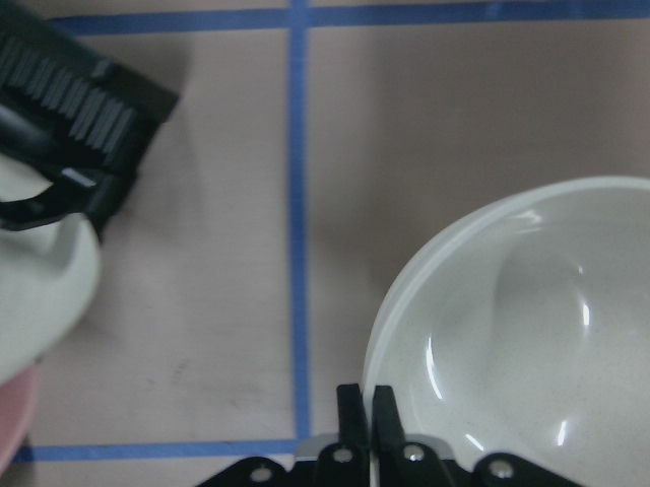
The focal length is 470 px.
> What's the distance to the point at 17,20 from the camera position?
173 millimeters
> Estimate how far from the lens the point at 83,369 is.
273 millimeters
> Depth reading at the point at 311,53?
245 millimeters
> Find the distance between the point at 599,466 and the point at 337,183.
182 millimeters
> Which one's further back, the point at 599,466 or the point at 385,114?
the point at 385,114
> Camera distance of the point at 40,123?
235 millimeters
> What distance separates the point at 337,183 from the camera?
256 millimeters
